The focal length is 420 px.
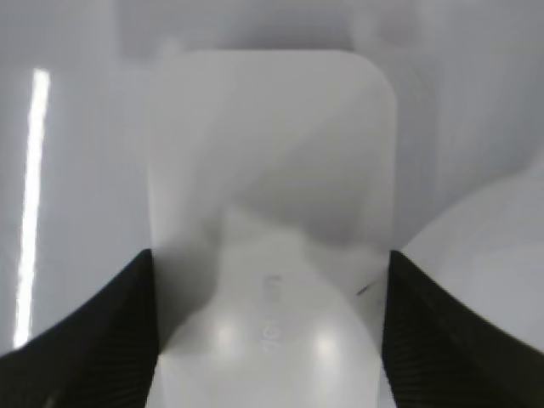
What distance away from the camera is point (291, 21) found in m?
0.112

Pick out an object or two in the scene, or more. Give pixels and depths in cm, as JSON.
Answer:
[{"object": "eraser", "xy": [272, 196], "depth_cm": 9.6}]

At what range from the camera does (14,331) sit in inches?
5.95

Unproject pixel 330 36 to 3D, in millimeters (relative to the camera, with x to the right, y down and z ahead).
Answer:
(15, -41, 113)

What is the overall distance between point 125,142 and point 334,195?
67 mm

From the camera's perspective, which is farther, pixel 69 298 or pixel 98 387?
pixel 69 298

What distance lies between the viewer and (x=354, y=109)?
0.091 m

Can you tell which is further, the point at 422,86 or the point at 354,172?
the point at 422,86

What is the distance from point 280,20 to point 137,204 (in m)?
0.070

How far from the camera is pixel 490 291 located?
0.132m

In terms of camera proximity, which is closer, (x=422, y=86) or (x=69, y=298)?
(x=422, y=86)

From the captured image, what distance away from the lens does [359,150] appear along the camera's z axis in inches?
3.68

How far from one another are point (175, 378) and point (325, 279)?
49 mm

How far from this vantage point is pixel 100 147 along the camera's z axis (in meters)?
0.127

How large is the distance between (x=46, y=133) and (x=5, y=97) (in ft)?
0.050

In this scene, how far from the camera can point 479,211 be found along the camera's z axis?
0.410 feet

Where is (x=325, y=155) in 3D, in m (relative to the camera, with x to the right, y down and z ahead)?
(0.011, -0.007, 0.093)

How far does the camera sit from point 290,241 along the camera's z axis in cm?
10.0
